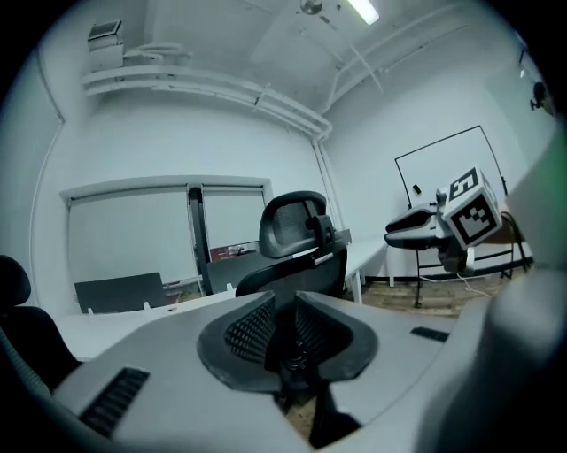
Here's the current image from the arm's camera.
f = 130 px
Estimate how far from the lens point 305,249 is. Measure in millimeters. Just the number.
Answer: 373
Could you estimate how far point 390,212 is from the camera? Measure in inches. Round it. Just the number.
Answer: 71
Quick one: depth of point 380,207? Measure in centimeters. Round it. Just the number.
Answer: 190
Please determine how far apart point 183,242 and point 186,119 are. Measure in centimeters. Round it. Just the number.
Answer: 141
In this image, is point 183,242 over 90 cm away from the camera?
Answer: Yes
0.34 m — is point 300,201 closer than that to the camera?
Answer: No
